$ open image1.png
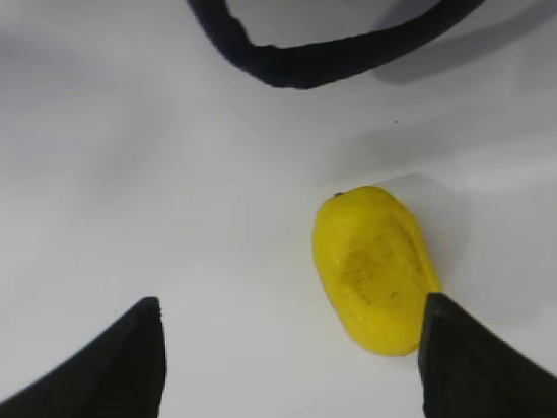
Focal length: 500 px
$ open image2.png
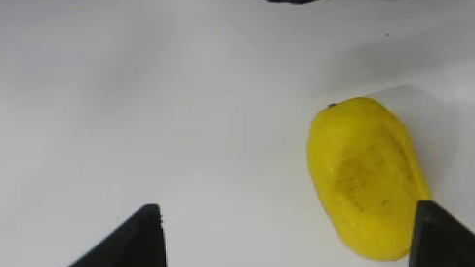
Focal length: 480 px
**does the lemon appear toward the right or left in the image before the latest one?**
right

